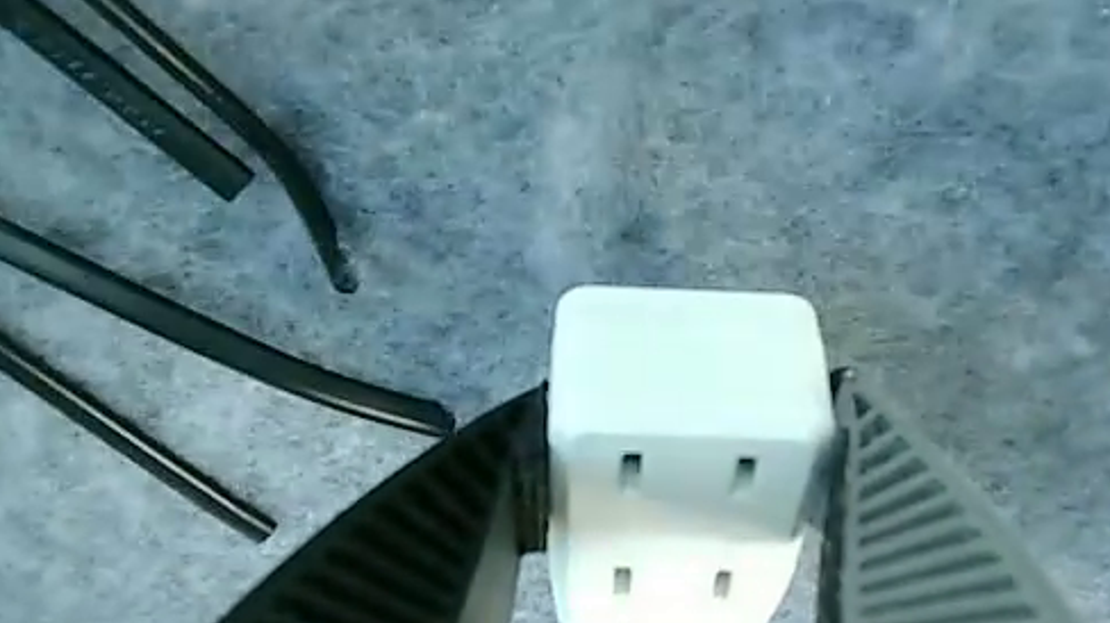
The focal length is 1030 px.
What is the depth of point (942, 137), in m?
0.158
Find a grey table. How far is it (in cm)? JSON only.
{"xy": [974, 32], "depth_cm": 14.9}
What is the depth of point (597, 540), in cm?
13.0
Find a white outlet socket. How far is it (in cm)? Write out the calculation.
Position in the image: (685, 362)
Opposite edges: (549, 462), (815, 470)
Size in the image = sqrt((815 - 549)^2 + (470 - 462)^2) = 266 px
Actual size: about 3.1 cm
Distance from the camera = focal length * actual size / size in the image = 1030 * 3.1 / 266 = 12.0 cm
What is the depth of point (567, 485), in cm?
12.4
